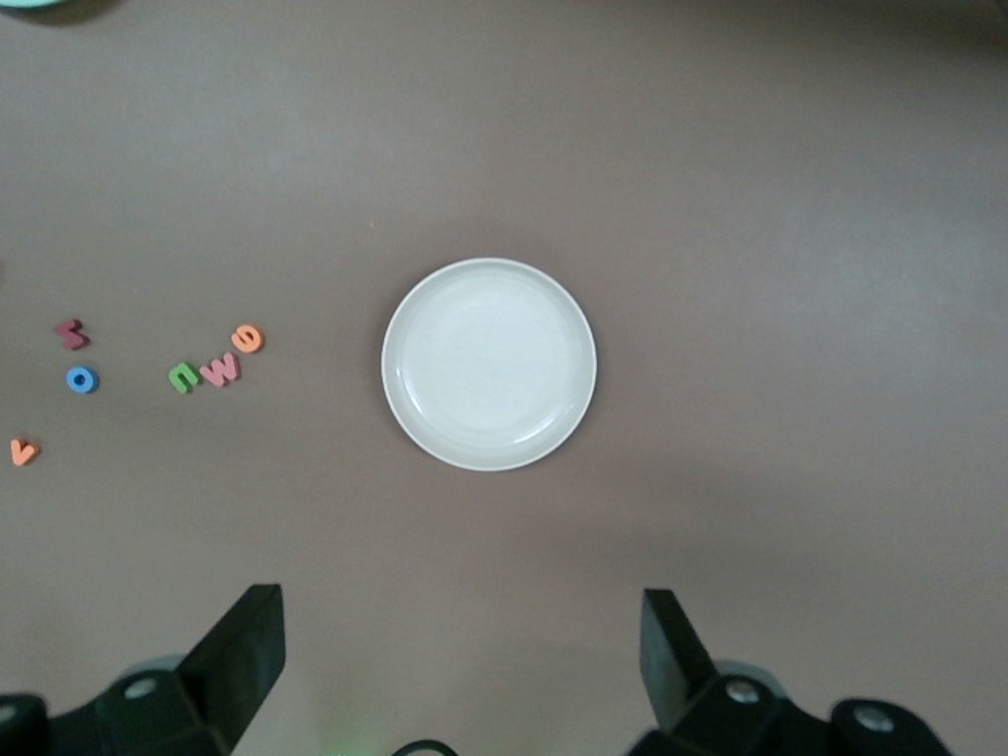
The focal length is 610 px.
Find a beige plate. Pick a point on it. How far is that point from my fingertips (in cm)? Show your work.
Where the fingertips would meet: at (467, 602), depth: about 16.4 cm
Beige plate: at (490, 363), depth: about 58.3 cm
Forward = object depth - fingertip depth = 58.3 - 16.4 = 41.9 cm
Right of the fingertips: about -0.6 cm
Down from the fingertips: about -7.7 cm
Distance = sqrt(forward^2 + right^2 + down^2) = sqrt(41.9^2 + (-0.6)^2 + (-7.7)^2) = 42.6 cm
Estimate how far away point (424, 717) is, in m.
0.655
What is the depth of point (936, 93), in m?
0.547
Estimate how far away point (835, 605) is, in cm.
63.6
